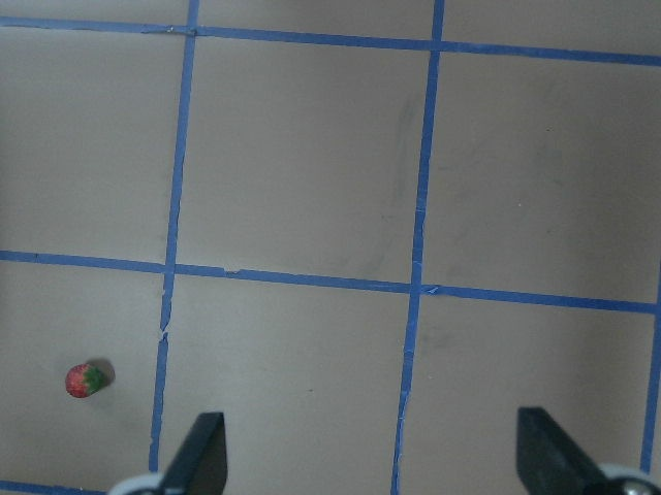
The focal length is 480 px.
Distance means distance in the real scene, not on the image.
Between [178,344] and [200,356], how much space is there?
0.025 m

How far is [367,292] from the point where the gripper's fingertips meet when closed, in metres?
0.312

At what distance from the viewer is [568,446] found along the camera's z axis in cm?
12.0

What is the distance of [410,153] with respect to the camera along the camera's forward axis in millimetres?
468

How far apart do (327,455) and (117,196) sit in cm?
33.2

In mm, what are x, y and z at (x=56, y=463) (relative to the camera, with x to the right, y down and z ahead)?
(-279, 218, 484)

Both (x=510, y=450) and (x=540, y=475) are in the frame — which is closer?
(x=540, y=475)

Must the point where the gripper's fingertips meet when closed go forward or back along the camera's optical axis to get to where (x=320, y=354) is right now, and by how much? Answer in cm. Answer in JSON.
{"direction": "forward", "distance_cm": 31.3}

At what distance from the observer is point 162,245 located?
18.82 inches

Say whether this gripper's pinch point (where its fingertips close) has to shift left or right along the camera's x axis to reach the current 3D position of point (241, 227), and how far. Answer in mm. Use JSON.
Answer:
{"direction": "left", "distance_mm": 102}

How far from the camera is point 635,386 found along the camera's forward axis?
461 millimetres

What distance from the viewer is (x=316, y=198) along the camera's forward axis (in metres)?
0.472

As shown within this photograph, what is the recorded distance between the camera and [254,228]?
47.5 centimetres

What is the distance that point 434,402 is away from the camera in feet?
1.539

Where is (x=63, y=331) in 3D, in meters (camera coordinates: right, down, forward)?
(-0.270, 0.083, 0.482)

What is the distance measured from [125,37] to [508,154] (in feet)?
1.298

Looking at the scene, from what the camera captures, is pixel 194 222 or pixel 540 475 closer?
pixel 540 475

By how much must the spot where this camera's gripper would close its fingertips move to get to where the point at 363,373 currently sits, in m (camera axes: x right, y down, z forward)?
(0.018, 0.065, 0.311)

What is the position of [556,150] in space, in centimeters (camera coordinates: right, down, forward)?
(21.6, -9.6, 46.2)

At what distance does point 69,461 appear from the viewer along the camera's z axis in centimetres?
48.3

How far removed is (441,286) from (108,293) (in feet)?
1.084

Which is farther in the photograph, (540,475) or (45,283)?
(45,283)

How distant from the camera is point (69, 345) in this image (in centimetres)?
48.2

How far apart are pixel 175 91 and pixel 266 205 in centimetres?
14.6

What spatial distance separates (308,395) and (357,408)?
0.050 metres
